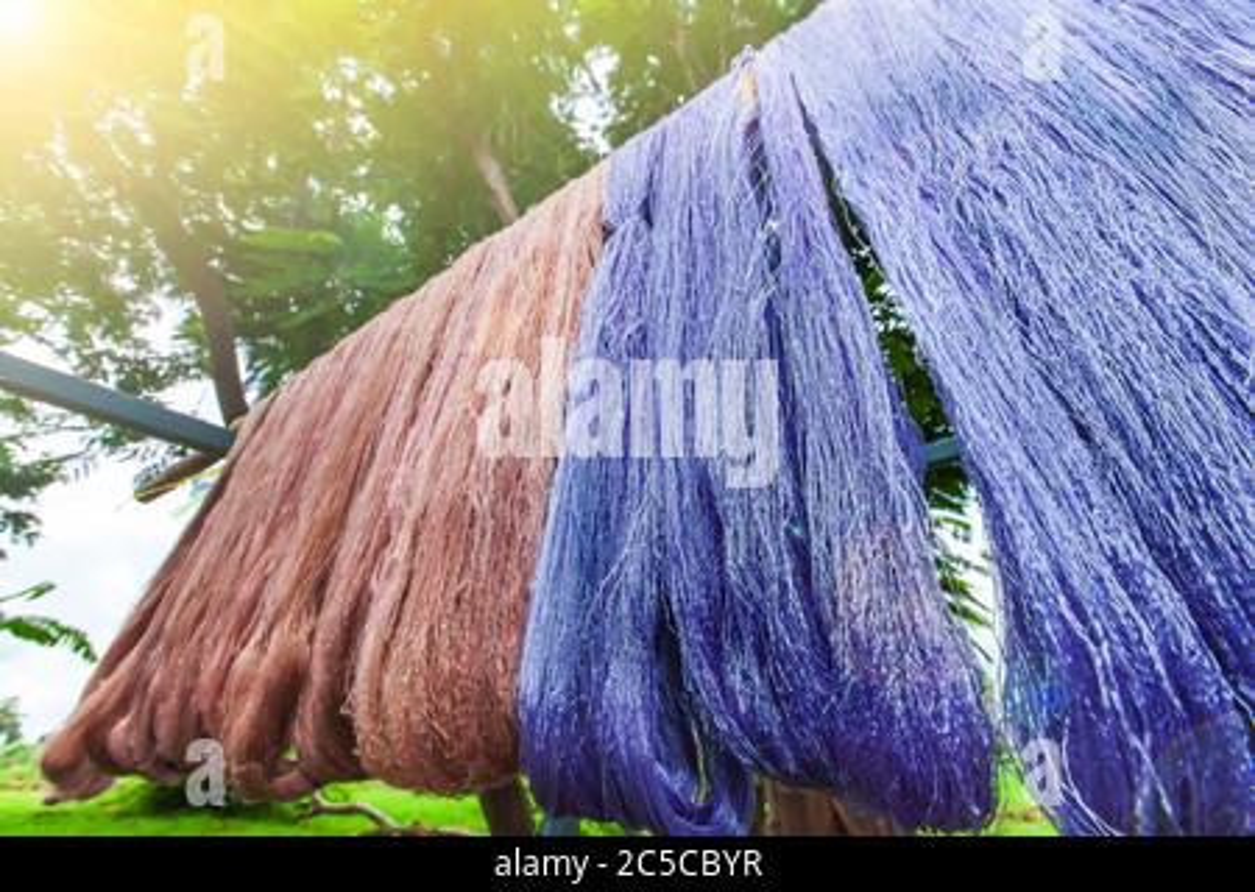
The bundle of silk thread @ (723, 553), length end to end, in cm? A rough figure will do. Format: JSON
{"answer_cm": 60}

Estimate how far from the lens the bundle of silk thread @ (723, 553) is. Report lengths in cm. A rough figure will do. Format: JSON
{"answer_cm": 70}

